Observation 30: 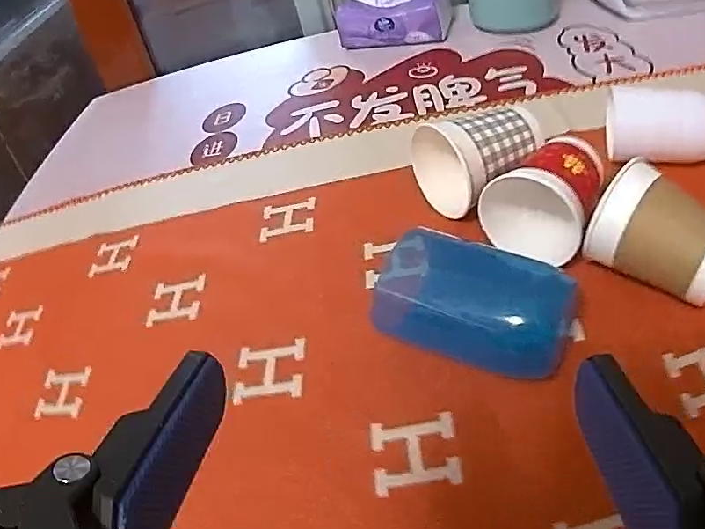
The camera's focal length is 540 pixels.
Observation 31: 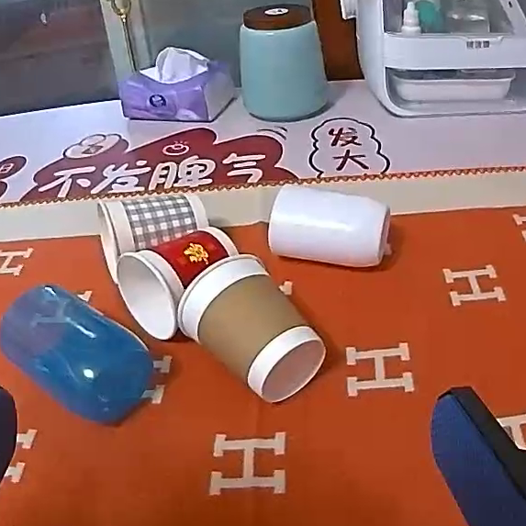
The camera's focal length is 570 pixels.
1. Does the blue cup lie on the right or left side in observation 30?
right
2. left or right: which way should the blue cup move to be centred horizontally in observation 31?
right
